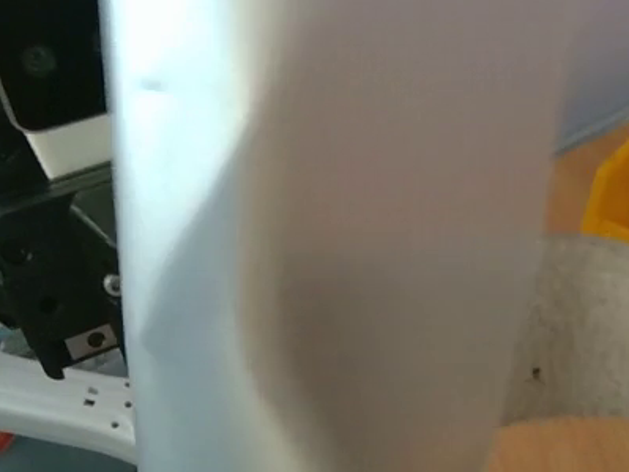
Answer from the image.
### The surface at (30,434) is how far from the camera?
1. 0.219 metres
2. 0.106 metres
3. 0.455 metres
3

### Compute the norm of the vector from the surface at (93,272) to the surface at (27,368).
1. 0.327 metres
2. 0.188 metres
1

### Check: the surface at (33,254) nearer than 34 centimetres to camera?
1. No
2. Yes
2

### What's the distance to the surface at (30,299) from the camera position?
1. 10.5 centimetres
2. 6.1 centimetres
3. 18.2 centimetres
3

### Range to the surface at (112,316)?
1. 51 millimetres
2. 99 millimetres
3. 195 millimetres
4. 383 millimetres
3

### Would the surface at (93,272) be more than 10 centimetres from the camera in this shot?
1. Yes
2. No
1

